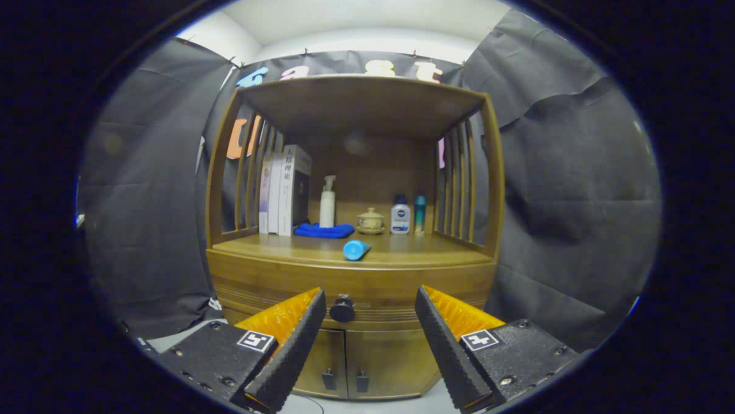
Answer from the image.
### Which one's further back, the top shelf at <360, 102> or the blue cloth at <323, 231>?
blue cloth

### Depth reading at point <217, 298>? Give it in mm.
270

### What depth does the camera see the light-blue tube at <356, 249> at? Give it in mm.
300

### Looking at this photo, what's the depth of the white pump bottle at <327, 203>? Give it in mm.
597

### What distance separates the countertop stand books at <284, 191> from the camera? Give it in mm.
480

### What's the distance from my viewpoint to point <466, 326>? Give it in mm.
76

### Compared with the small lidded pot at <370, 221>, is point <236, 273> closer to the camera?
Yes.

